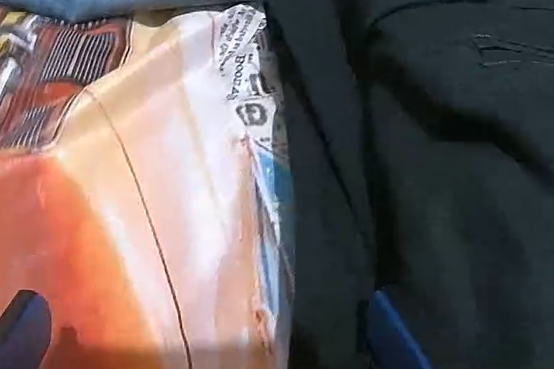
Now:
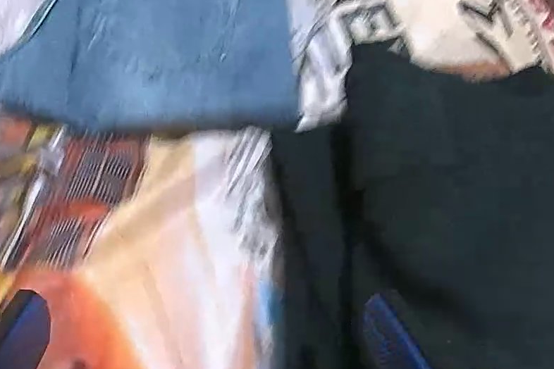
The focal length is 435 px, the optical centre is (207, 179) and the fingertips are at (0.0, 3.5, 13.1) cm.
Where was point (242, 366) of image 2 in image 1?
[240, 247]
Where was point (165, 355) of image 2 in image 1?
[146, 239]
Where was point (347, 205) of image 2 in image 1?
[358, 58]
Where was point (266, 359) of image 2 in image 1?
[271, 237]
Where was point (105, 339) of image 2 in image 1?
[74, 225]
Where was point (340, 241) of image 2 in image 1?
[354, 92]
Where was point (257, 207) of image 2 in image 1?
[253, 79]
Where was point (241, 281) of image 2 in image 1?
[237, 155]
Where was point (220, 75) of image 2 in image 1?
out of view
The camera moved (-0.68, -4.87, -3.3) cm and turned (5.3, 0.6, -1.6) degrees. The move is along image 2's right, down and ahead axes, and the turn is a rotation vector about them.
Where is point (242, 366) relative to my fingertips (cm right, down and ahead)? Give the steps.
Match in image 1: (240, 247)
Lens distortion: too large to triangulate
Depth by eye: about 19.7 cm
Right of the camera: about 1.7 cm
Down from the camera: about 9.1 cm
From the fingertips = (right, down, depth) - fingertips = (1.7, 9.1, 19.7) - (0.0, 3.5, 13.1) = (1.7, 5.6, 6.6) cm
Between the fingers? no
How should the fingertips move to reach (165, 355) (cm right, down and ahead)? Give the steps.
Match in image 1: (146, 239)
Lens distortion: too large to triangulate
Depth by eye: about 20.6 cm
Right of the camera: about -2.1 cm
Down from the camera: about 8.9 cm
From the fingertips = (right, down, depth) - fingertips = (-2.1, 8.9, 20.6) - (0.0, 3.5, 13.1) = (-2.1, 5.4, 7.5) cm
Between the fingers? no
